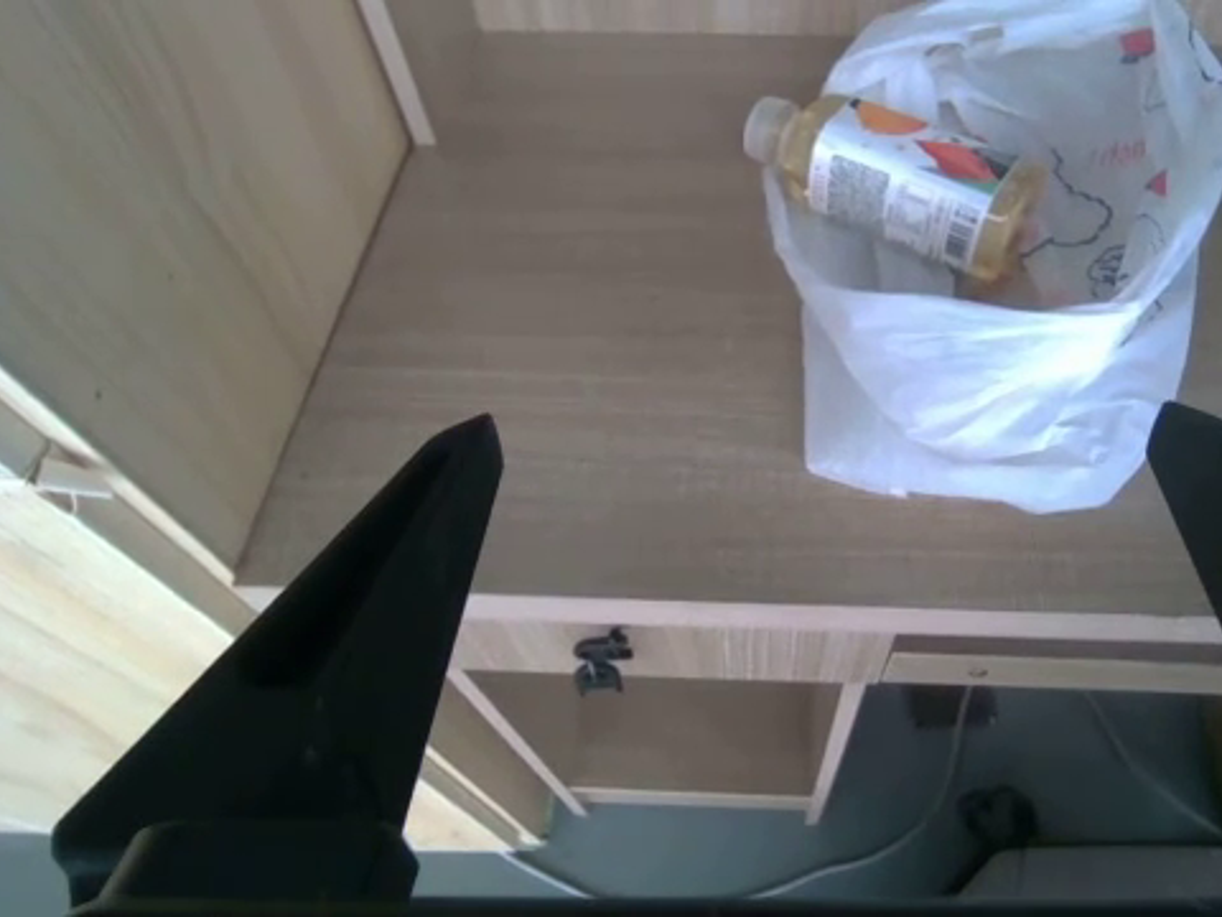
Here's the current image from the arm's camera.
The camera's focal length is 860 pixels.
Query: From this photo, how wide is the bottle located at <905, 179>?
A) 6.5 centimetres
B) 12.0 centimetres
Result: A
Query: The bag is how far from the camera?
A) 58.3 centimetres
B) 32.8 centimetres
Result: B
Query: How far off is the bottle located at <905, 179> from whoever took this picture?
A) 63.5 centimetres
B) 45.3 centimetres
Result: B
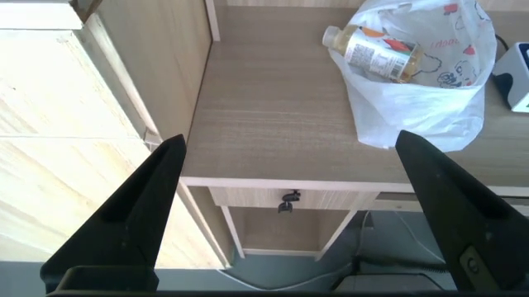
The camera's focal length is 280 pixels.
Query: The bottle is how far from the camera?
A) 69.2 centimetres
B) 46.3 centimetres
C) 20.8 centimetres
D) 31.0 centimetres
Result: B
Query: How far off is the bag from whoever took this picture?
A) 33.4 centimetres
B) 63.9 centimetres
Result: A
